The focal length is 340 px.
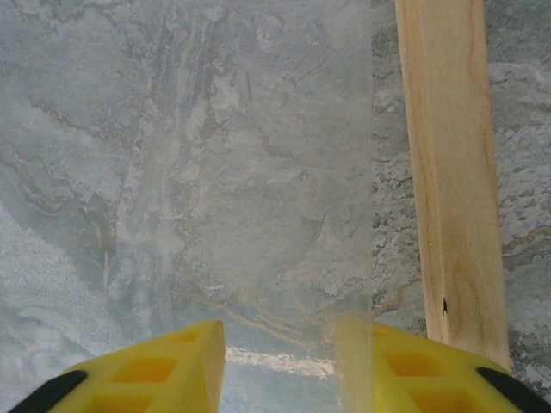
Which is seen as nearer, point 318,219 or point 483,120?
point 483,120

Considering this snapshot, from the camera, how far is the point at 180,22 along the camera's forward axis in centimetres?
13.5

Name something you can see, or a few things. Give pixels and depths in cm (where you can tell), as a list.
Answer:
- clear pane (267, 172)
- wood rail (448, 172): 9.6 cm

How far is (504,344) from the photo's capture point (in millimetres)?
97

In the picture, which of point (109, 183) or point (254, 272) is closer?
point (254, 272)

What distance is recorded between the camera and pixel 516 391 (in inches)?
2.21

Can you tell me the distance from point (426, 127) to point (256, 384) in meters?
0.121

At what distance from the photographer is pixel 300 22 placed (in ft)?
0.384

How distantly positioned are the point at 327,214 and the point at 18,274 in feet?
0.625

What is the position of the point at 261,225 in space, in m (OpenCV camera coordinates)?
(-0.006, 0.007, 0.133)

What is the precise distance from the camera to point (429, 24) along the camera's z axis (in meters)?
0.096

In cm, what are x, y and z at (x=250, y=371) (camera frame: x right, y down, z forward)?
(-1.1, 7.1, 14.4)

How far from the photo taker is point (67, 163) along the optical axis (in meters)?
0.169

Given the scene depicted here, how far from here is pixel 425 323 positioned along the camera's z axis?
0.115 meters

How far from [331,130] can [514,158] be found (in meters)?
0.056

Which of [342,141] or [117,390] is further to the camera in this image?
[342,141]

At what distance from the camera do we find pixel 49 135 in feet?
0.563

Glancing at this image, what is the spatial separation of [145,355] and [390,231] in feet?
0.273
